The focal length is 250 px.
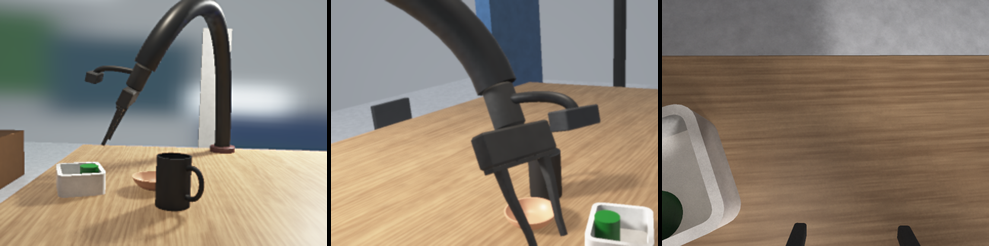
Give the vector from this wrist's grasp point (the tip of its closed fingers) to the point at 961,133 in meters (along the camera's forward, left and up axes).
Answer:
(0.101, -0.120, 0.050)

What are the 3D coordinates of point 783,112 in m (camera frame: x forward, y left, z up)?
(0.232, 0.039, 0.009)

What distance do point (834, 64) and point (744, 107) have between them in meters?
0.09

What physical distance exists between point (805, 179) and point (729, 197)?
0.205ft

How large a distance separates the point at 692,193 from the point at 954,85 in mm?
265

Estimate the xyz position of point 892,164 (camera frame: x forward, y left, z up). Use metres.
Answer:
(0.227, -0.063, -0.039)

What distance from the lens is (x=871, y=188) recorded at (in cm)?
22.1

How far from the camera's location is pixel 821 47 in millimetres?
983

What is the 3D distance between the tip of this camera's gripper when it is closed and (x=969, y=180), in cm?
15.2

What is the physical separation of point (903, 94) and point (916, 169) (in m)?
0.07

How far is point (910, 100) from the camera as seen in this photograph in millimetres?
244

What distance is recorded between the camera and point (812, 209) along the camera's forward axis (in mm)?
214

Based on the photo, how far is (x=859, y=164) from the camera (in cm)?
22.5

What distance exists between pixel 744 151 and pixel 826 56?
0.12 m

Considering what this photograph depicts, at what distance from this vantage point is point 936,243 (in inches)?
8.42

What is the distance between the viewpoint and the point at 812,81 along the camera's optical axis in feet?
0.79

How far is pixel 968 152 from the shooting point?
235 mm

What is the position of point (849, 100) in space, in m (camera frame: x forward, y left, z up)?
(0.239, -0.023, 0.022)

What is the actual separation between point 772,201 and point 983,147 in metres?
0.21

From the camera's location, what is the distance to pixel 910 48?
1.01 m
